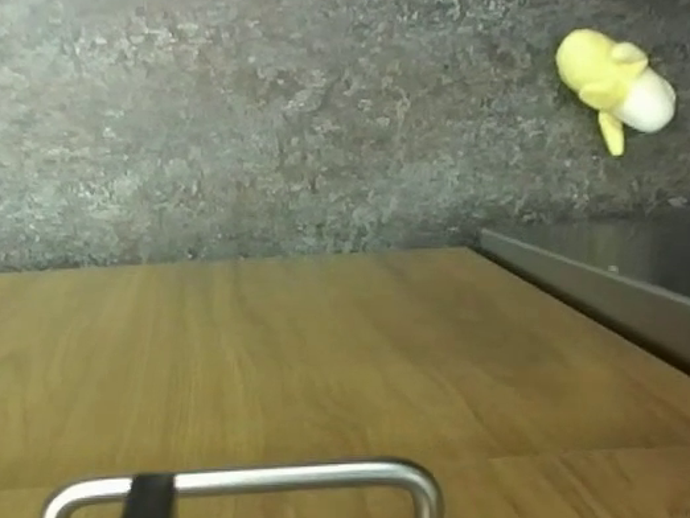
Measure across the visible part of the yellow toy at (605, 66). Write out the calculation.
Real size ≈ 11.4 cm
Endpoints: (581, 29), (649, 132)
Apparent size = √((649 − 581)² + (132 − 29)²) = 123 px
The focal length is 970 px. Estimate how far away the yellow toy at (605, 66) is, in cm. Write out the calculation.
Depth = focal length × real size / apparent size = 970 × 11.4 / 123 = 89.9 cm
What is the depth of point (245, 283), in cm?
76.5
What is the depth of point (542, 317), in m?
0.597
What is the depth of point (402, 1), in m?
0.909
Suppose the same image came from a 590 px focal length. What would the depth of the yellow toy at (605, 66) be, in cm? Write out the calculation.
Depth = focal length × real size / apparent size = 590 × 11.4 / 123 = 54.7 cm
